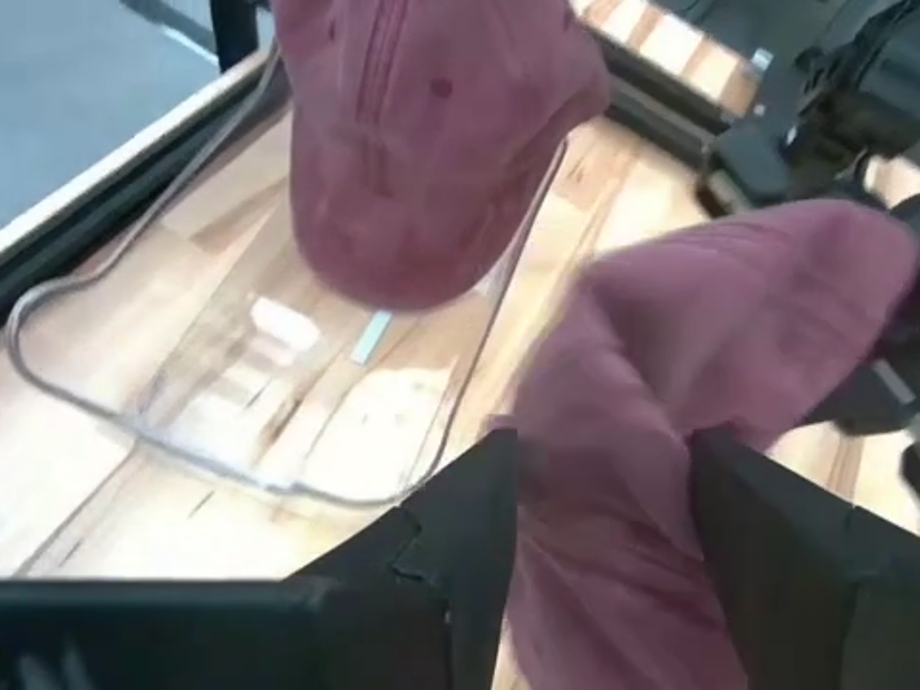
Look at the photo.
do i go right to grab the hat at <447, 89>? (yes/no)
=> No
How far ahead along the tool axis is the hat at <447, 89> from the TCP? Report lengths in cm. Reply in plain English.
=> The along-axis distance from the fingertips to the hat at <447, 89> works out to 20.3 cm.
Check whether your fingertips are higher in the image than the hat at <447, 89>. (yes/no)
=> No.
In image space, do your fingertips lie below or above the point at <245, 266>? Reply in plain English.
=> In the picture, the fingertips are below the point at <245, 266>.
